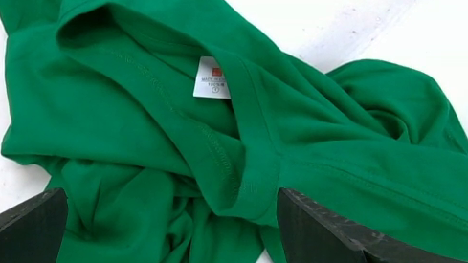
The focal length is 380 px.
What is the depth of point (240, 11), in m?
0.332
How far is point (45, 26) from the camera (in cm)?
34.3
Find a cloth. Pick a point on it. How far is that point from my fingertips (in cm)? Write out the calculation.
Where the fingertips would meet: at (168, 196), depth ≈ 14.9 cm
Cloth: at (171, 174), depth ≈ 25.9 cm
Forward = object depth − fingertip depth = 25.9 − 14.9 = 11.0 cm
Right of the fingertips ≈ -0.2 cm
Down from the fingertips ≈ -0.3 cm
Distance = √(forward² + right² + down²) = √(11.0² + (-0.2)² + (-0.3)²) = 11.0 cm
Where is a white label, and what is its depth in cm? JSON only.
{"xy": [211, 85], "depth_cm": 26.7}
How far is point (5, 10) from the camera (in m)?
0.375
